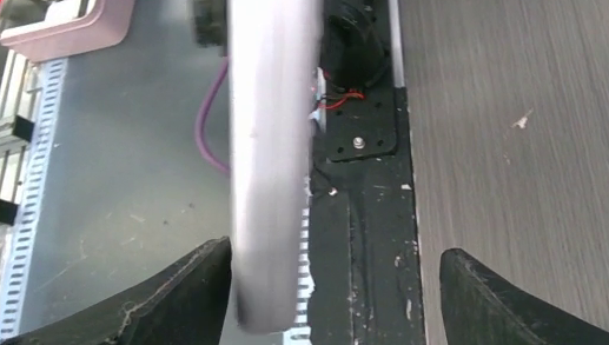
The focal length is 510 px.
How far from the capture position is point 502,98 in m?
0.45

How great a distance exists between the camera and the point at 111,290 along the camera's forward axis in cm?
55.6

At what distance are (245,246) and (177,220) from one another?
0.45 metres

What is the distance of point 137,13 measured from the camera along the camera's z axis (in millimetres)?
705

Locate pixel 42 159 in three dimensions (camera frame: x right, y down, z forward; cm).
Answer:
(-33.6, -1.6, 68.2)

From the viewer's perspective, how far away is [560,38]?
0.45m

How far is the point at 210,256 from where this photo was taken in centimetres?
13.1

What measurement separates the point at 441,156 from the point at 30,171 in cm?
52.9

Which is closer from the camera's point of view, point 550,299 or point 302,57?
point 302,57

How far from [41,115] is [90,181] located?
0.15 meters

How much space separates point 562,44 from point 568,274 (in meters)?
0.21

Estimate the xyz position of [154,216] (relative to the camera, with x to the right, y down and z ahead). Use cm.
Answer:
(-16.2, 4.8, 56.7)

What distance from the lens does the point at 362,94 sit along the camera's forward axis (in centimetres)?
49.7

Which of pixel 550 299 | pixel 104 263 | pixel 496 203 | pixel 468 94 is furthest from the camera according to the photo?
pixel 104 263

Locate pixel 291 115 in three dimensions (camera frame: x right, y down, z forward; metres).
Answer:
(-0.002, -0.011, 0.106)

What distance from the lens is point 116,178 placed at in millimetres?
613

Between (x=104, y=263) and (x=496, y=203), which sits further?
(x=104, y=263)

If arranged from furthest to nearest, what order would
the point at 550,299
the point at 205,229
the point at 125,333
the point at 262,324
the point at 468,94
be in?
the point at 205,229, the point at 468,94, the point at 550,299, the point at 262,324, the point at 125,333

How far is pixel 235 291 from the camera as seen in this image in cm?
12.8

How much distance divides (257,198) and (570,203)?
0.36 metres

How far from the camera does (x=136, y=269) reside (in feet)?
1.81

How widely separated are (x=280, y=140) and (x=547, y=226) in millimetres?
353
